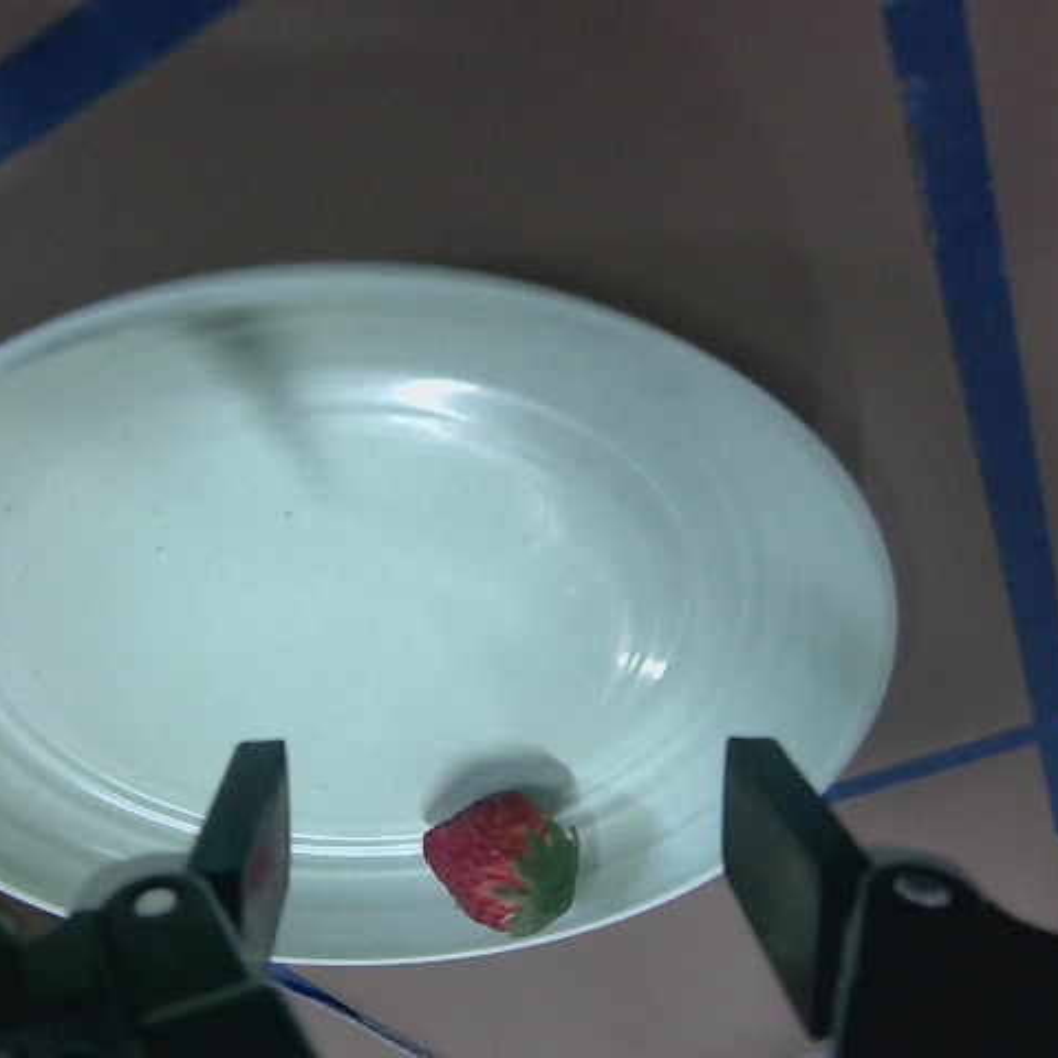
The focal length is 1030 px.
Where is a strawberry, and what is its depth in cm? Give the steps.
Pixel: (508, 860)
Endpoints: (470, 806), (553, 917)
Size in pixels = √((553 − 470)² + (917 − 806)²) = 139 px
Real size ≈ 3.3 cm
Depth = focal length × real size ÷ size in pixels = 1030 × 3.3 ÷ 139 = 24.5 cm
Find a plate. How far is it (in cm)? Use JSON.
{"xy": [444, 530], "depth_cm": 18.6}
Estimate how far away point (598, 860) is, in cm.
25.3
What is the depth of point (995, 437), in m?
0.19
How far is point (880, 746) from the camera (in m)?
0.26
